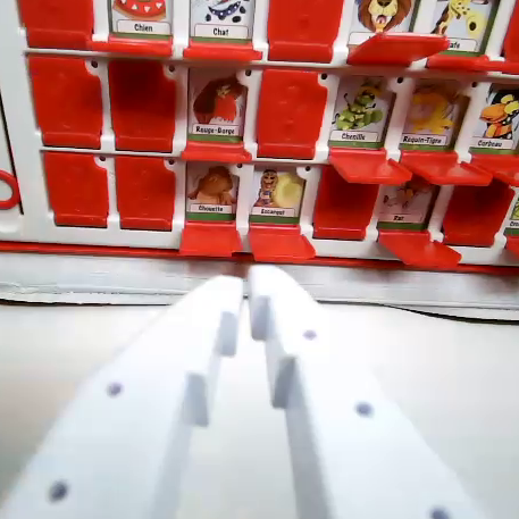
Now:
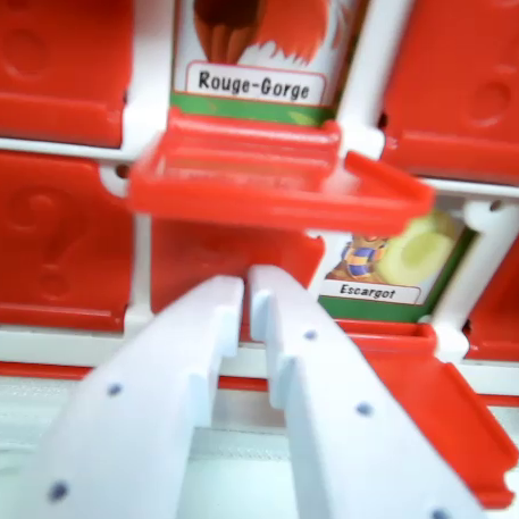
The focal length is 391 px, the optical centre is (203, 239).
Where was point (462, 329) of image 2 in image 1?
[310, 224]
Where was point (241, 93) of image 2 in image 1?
[211, 133]
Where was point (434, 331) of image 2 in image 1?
[299, 225]
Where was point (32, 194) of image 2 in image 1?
[140, 170]
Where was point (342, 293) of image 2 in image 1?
[262, 213]
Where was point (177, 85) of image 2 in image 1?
[189, 131]
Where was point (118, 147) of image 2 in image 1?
[170, 152]
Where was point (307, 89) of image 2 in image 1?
[233, 130]
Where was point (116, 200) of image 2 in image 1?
[169, 171]
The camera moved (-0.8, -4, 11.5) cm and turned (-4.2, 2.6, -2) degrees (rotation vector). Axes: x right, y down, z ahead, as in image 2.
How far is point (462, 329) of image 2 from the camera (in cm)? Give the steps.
Same point in image 1: (310, 224)
Lens distortion: small
With the camera's turn undone = (310, 224) rotated by (4.2, -2.6, 2) degrees = (293, 199)
Parallax in x = 293 − 462 = -169 px
Pixels from centre = 293 − 203 = 90 px
Depth = (focal length × move right − pixels from centre × move ahead) ÷ parallax = (391 × (-0.8) − 90 × 11.5) ÷ (-169) = (-312.8 − 1035) ÷ (-169) = -1347.8 ÷ (-169) = 8.0 cm
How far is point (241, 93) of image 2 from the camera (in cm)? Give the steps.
Same point in image 1: (211, 133)
Lens distortion: small
With the camera's turn undone = (211, 133) rotated by (4.2, -2.6, 2) degrees = (198, 102)
Parallax in x = 198 − 241 = -43 px
Pixels from centre = 198 − 203 = -5 px
Depth = (focal length × move right − pixels from centre × move ahead) ÷ parallax = (391 × (-0.8) − (-5) × 11.5) ÷ (-43) = (-312.8 − (-57.5)) ÷ (-43) = -255.3 ÷ (-43) = 5.9 cm
